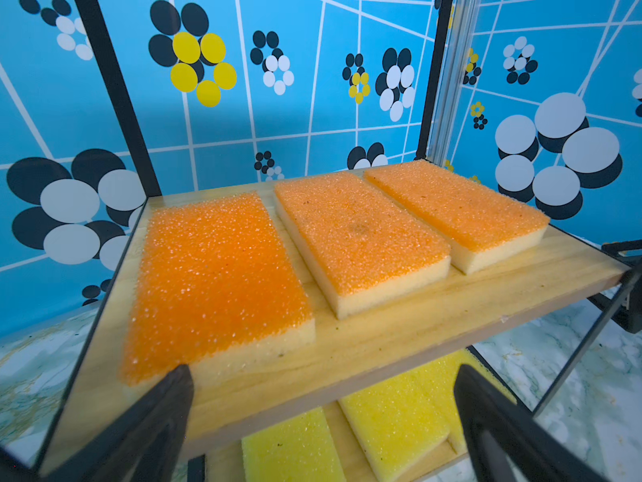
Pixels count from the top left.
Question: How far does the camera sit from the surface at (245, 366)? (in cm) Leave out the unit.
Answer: 10.8

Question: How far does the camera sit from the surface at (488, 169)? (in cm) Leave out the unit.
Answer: 65.0

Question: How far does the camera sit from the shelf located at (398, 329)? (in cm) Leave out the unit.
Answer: 12.8

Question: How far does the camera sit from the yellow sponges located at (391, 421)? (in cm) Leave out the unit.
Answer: 23.3

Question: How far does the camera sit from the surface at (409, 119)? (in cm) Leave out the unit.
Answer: 63.7

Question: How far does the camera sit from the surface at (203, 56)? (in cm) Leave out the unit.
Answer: 35.5

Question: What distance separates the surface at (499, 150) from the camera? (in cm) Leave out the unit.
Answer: 61.7

